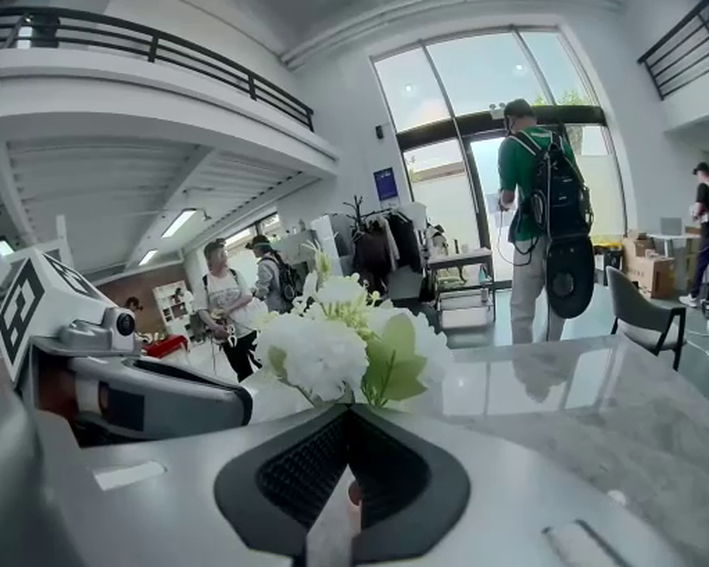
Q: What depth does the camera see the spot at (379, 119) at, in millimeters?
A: around 2920 mm
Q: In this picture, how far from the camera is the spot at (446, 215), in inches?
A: around 124.5 in
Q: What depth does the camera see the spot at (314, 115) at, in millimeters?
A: around 3294 mm
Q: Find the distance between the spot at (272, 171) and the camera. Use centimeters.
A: around 322.5 cm
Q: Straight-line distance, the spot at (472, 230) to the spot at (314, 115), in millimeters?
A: around 3398 mm
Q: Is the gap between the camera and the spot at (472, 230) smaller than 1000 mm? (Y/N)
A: N
